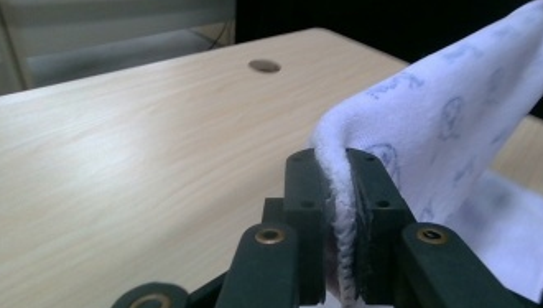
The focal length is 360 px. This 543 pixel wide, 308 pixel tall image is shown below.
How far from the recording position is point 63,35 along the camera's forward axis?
137.9cm

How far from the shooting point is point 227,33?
2202 millimetres

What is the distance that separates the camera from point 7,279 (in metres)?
0.24

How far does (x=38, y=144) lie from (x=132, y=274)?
0.18 m

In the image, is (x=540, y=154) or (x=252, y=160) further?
(x=540, y=154)

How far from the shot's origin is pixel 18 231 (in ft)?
0.87

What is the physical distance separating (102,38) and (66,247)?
1455 mm

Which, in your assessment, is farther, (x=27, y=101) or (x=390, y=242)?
(x=27, y=101)

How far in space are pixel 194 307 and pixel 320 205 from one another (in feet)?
0.10

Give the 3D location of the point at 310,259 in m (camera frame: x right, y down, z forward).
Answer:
(0.008, 0.023, 0.076)

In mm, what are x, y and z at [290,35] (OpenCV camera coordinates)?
(38, -227, 681)

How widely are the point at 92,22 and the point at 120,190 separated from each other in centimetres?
137.0

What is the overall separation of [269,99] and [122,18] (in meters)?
1.30

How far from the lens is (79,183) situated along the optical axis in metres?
0.31

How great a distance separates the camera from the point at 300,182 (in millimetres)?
89

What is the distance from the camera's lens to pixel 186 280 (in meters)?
0.25

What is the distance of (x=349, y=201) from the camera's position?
0.09 m

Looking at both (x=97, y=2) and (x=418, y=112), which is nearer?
(x=418, y=112)

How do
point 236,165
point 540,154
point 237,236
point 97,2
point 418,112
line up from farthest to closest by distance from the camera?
point 97,2
point 540,154
point 236,165
point 237,236
point 418,112

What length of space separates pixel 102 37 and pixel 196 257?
1.49 metres

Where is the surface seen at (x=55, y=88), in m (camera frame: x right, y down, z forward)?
(-0.249, -0.076, 0.426)

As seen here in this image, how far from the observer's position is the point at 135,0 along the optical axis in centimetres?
150.5

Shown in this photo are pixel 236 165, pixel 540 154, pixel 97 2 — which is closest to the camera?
pixel 236 165
